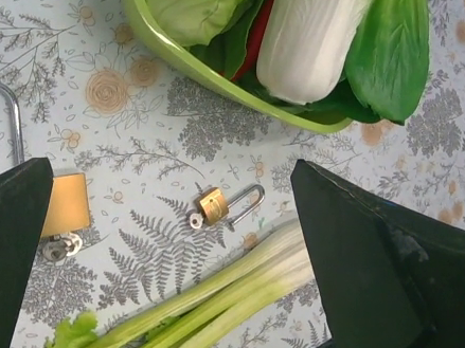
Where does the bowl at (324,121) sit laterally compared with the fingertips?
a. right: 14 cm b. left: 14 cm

a. right: 14 cm

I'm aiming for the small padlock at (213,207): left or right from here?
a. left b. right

b. right

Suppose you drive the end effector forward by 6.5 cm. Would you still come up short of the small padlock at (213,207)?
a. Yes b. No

a. Yes

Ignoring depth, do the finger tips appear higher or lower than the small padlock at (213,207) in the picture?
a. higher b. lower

a. higher

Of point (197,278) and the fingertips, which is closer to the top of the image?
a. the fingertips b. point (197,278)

a. the fingertips

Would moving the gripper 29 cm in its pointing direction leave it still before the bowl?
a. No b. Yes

a. No

